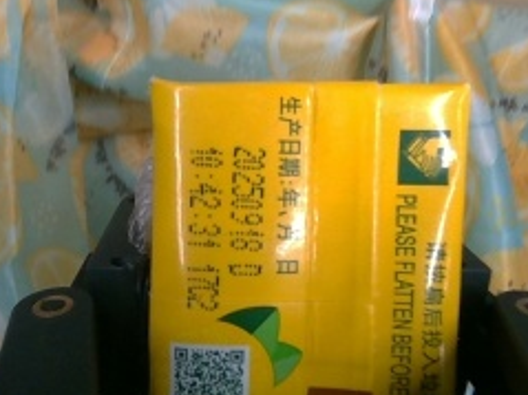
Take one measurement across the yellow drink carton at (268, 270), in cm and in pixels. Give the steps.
True size ≈ 4.5 cm
Edges: (151, 269), (460, 272)
Apparent size = √((460 - 151)² + (272 - 269)²) = 309 px
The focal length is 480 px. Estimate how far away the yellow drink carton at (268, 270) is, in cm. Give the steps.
Distance = focal length × true size / apparent size = 480 × 4.5 / 309 = 7.0 cm
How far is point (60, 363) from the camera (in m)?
0.061
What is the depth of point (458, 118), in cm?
6.9
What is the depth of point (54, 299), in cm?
7.6
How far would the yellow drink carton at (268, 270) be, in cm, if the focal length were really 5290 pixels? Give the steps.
Distance = focal length × true size / apparent size = 5290 × 4.5 / 309 = 77.0 cm
